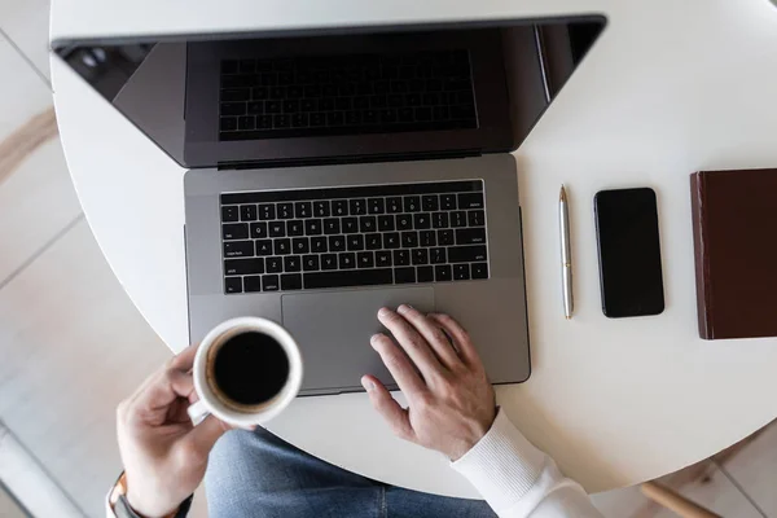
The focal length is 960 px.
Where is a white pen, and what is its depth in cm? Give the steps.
Position in the image: (566, 254)
Edge pixels: (562, 185), (569, 317)
Apparent span = √((569 - 562)² + (317 - 185)²) = 132 px
Physical span ≈ 13.6 cm
Distance = focal length × physical span / apparent span = 960 × 13.6 / 132 = 98.9 cm
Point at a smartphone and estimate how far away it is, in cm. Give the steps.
Position in the image: (628, 253)
Edge pixels: (623, 189), (635, 315)
Apparent span = √((635 - 623)² + (315 - 189)²) = 127 px
Physical span ≈ 13.0 cm
Distance = focal length × physical span / apparent span = 960 × 13.0 / 127 = 98.3 cm
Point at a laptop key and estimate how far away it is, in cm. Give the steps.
Position in the image: (349, 279)
Edge pixels: (303, 281), (393, 276)
Apparent span = √((393 - 303)² + (281 - 276)²) = 90 px
Physical span ≈ 9.1 cm
Distance = focal length × physical span / apparent span = 960 × 9.1 / 90 = 97.1 cm
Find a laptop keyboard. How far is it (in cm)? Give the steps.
Position in the image: (354, 237)
Edge pixels: (222, 242), (483, 229)
Apparent span = √((483 - 222)² + (242 - 229)²) = 261 px
Physical span ≈ 26.8 cm
Distance = focal length × physical span / apparent span = 960 × 26.8 / 261 = 98.6 cm
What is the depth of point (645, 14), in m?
0.988
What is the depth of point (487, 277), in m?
0.985
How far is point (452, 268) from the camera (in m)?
0.985
